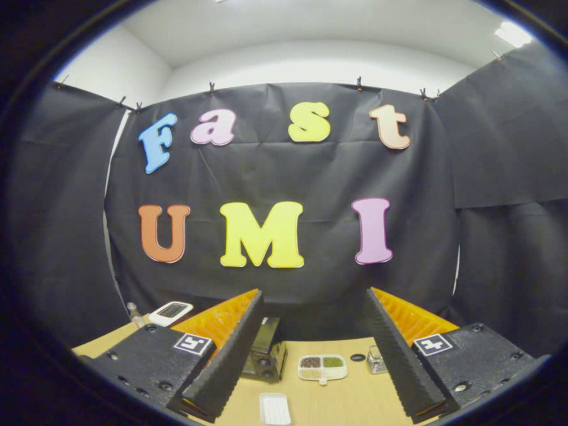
(1) I need the depth offset of pixel <242, 114> relative to pixel <475, 173>, please.
Solution: 0.324 m
(2) What is the Euclidean distance between pixel <156, 175> and pixel <470, 197>?
Solution: 1.509 m
(3) Can you tell me which is farther away, pixel <470, 197> or pixel <156, 175>?
Solution: Pixel <156, 175>
(4) how far away is pixel <278, 115> from pixel <475, 173>
Solution: 0.967 m
(5) closer to camera: pixel <278, 115> or pixel <443, 331>?
Solution: Pixel <443, 331>
(6) need distance pixel <443, 331> to pixel <454, 191>
Solution: 1.009 m
